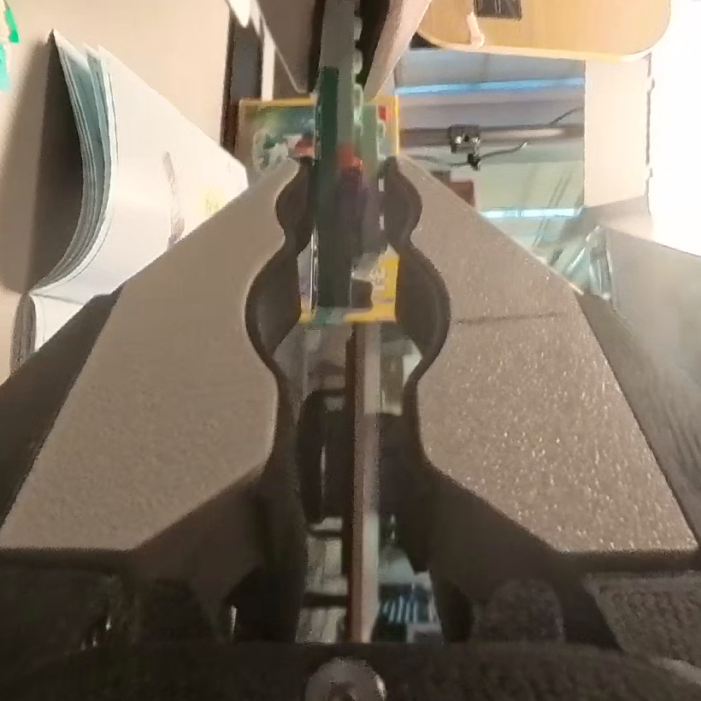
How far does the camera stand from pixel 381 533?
15.812ft

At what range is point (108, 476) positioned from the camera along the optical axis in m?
0.075

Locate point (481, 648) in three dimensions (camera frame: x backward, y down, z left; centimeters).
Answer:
(-5.9, 2.2, -1.0)

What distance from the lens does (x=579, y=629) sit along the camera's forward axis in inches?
2.59

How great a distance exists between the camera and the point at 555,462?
0.075 meters

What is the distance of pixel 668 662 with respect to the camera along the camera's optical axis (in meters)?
0.058

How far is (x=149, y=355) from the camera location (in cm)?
8.8

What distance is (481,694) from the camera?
56 millimetres

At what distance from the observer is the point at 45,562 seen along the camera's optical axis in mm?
69

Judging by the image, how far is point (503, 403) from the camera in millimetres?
81
